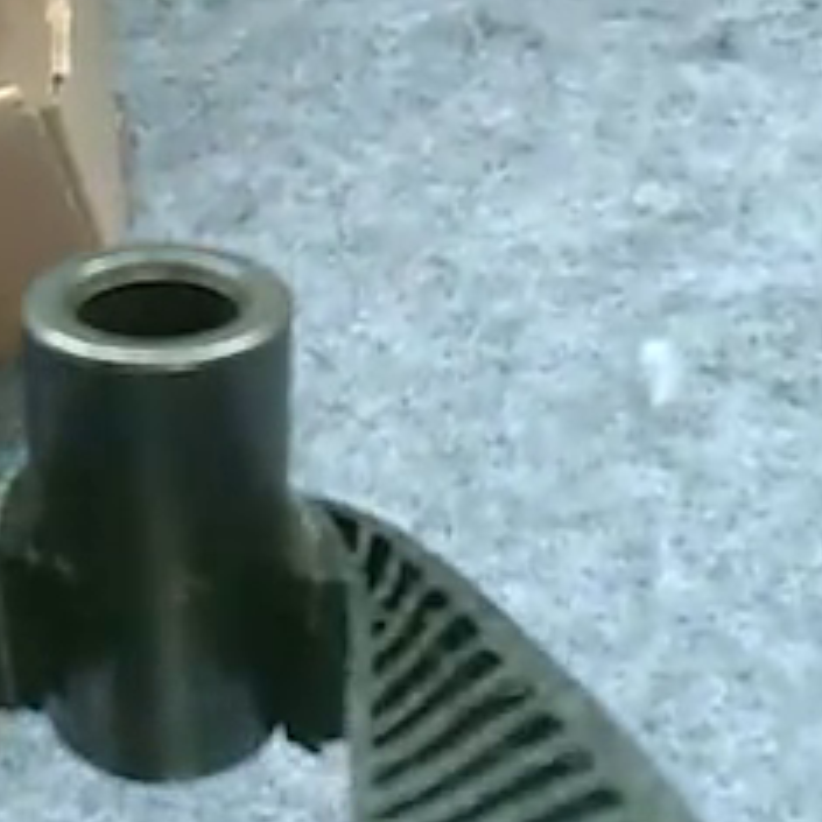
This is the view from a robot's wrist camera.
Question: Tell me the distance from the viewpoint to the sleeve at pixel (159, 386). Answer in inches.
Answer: 3.9 in

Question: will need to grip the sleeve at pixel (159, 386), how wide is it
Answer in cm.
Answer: 2.0 cm

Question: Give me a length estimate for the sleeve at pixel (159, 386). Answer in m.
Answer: 0.037 m

